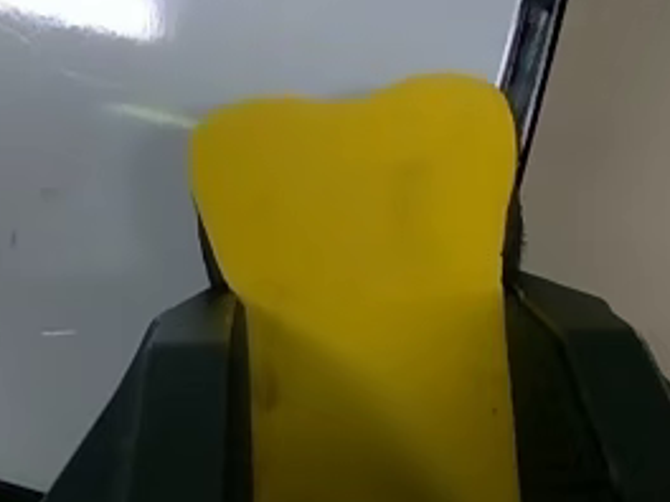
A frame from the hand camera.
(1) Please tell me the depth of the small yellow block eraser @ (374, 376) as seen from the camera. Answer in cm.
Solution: Its depth is about 9.1cm.
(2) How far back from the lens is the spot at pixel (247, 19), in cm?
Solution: 11.7cm from the camera.
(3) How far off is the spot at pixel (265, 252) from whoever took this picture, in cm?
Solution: It's 9.5cm away.
